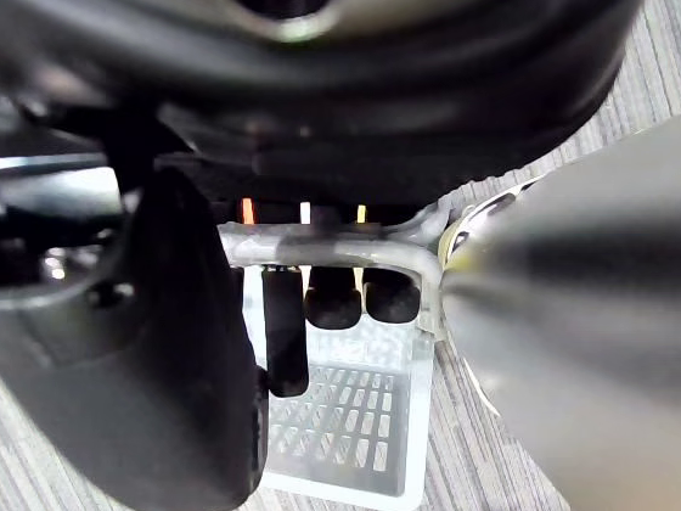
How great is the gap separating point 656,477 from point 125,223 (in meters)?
0.090

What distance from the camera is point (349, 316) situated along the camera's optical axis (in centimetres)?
12.7

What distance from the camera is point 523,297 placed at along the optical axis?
9.3 centimetres

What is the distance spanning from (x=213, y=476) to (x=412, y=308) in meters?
0.074

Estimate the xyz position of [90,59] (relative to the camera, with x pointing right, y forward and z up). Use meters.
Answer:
(-0.027, 0.040, 0.021)

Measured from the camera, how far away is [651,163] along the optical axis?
70mm

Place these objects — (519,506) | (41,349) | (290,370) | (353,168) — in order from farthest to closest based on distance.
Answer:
1. (519,506)
2. (290,370)
3. (353,168)
4. (41,349)

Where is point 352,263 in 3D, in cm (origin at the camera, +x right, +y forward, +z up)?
(0.3, 10.1, -0.2)

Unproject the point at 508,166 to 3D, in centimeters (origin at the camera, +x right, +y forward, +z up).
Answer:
(3.0, 6.5, 1.6)

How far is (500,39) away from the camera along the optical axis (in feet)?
0.144

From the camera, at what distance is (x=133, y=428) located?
52mm

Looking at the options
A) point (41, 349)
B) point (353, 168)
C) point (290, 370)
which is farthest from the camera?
point (290, 370)

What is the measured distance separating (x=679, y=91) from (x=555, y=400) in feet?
2.293

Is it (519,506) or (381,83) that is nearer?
(381,83)

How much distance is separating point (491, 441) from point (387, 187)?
771 millimetres

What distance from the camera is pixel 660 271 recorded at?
63mm

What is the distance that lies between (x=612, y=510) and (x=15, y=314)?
3.77 inches

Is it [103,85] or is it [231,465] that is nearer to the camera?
[103,85]

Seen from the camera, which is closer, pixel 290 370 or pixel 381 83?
pixel 381 83

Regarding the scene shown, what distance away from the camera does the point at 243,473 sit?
7.4cm

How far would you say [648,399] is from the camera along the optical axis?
0.062m

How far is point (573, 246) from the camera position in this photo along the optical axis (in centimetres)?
8.2
